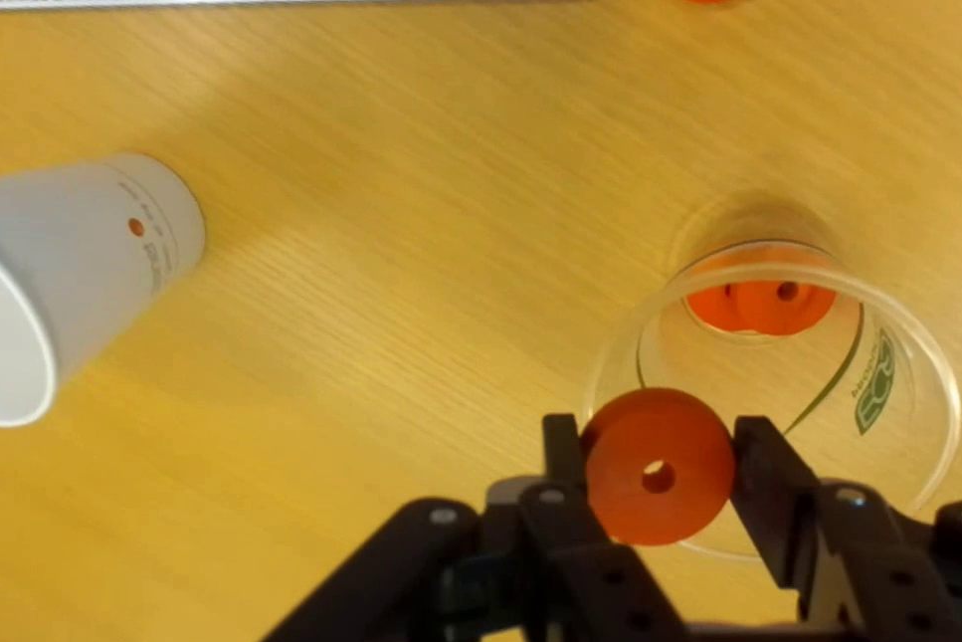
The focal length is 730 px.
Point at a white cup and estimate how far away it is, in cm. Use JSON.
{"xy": [34, 255], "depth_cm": 25.1}
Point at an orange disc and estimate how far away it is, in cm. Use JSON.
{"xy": [654, 439], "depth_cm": 16.1}
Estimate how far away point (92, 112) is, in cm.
32.1
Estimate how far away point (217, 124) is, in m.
0.309
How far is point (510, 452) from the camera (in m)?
0.360
